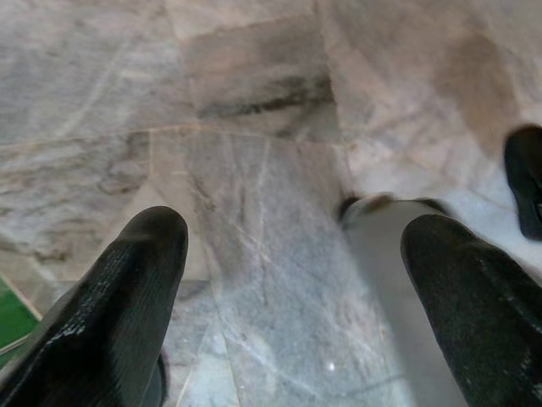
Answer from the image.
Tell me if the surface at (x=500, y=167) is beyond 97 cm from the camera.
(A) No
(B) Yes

A

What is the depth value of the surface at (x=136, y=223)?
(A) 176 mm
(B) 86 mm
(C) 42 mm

B

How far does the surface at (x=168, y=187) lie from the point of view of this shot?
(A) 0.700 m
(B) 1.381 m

A

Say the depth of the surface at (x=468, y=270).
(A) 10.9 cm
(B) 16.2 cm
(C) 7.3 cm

C

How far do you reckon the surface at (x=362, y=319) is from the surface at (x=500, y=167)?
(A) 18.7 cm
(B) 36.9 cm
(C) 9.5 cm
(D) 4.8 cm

B

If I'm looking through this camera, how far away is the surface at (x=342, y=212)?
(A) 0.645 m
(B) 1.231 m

A

